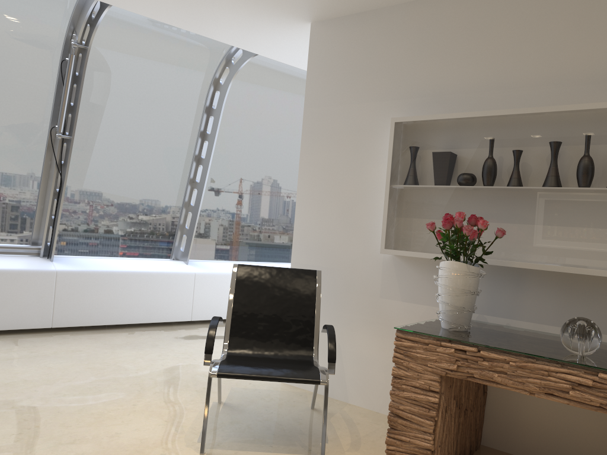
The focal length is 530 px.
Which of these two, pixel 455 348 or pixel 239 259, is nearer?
pixel 455 348

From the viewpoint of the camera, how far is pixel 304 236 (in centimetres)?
416

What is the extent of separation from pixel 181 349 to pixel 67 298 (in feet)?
4.36

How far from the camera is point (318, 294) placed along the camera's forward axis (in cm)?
361

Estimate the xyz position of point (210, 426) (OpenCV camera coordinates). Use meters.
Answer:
(-0.56, 1.20, 3.18)

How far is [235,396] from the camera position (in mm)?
3766

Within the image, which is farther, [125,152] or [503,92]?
[125,152]

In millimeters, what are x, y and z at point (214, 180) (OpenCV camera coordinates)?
(-1117, -590, 6579)

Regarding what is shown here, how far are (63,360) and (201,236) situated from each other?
2.69 metres

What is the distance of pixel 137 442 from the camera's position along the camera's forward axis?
2.86 meters

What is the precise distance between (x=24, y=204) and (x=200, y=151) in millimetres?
1982

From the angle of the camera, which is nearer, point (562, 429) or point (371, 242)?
point (562, 429)

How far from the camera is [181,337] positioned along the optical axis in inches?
217

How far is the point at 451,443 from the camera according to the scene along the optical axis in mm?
2789

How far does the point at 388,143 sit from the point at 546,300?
4.84 ft

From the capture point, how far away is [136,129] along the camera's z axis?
19.0 feet

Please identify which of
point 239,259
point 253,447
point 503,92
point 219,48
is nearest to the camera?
point 253,447

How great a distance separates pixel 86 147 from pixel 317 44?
2825 mm

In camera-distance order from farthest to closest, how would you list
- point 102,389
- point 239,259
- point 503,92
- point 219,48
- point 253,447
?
point 239,259 → point 219,48 → point 102,389 → point 503,92 → point 253,447

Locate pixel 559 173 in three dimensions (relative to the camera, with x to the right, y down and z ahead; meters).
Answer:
(1.42, -0.30, 2.90)

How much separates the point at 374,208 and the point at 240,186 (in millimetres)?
3349

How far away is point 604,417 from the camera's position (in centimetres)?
285

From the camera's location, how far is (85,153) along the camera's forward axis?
5.55 meters
